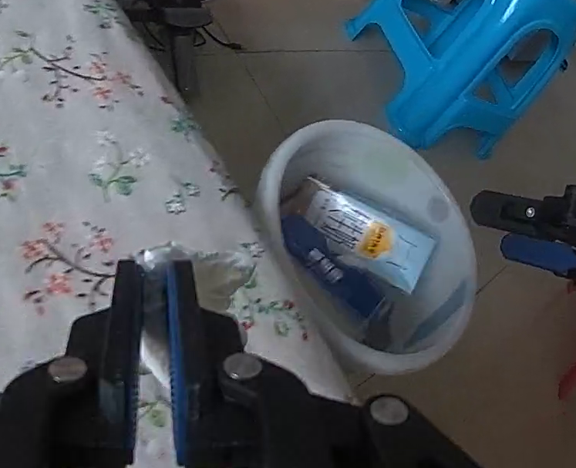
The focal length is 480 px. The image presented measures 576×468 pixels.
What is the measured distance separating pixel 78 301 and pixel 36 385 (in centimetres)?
13.2

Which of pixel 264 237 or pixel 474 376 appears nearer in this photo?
pixel 264 237

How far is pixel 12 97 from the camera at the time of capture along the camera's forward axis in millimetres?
207

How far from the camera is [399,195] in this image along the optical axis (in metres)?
0.406

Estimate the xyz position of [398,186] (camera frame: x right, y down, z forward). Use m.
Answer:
(0.096, -0.038, 0.402)

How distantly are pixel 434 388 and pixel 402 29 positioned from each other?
2.321ft

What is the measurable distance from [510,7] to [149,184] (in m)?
0.830

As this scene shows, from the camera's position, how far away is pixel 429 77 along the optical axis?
902mm

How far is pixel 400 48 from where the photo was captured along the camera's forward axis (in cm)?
94.9

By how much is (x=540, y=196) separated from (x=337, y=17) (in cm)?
77.1

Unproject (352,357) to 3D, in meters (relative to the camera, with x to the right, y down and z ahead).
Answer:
(0.040, 0.072, 0.270)

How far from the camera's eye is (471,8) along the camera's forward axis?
1.076 metres

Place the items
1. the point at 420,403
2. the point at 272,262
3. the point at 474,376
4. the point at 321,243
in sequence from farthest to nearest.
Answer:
the point at 474,376, the point at 420,403, the point at 321,243, the point at 272,262

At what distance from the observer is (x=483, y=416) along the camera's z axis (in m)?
0.764

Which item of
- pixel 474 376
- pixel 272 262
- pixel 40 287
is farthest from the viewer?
pixel 474 376

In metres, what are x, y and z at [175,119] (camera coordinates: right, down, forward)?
(-0.063, -0.065, 0.259)

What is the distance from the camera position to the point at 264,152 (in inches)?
29.35

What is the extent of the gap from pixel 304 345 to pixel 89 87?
7.09 inches

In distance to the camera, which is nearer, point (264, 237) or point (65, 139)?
point (65, 139)

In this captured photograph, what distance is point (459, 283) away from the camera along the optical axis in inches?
14.09

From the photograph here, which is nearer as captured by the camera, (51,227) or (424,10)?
(51,227)

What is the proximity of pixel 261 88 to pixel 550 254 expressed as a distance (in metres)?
0.633

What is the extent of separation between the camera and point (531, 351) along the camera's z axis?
92.3cm
